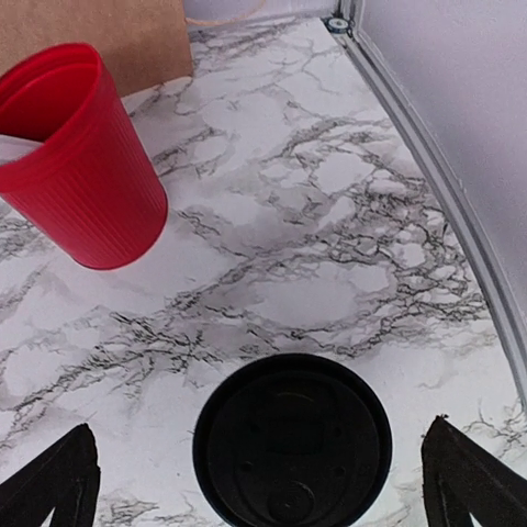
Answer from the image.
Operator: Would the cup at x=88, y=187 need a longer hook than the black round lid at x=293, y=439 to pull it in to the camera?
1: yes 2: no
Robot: 1
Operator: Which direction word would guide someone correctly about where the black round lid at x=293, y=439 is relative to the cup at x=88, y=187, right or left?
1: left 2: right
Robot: 2
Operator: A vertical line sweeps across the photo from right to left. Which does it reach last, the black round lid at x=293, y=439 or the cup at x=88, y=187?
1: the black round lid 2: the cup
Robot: 2
